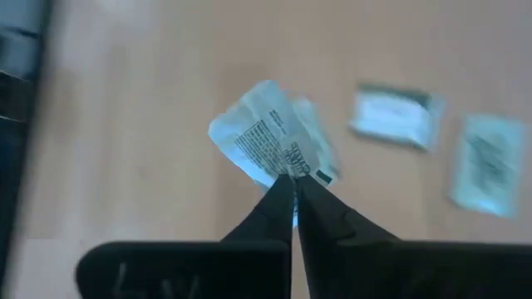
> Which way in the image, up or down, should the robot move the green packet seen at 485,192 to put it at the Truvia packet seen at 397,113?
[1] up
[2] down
[1]
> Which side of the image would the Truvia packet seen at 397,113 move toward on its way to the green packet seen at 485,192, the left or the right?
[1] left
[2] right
[2]
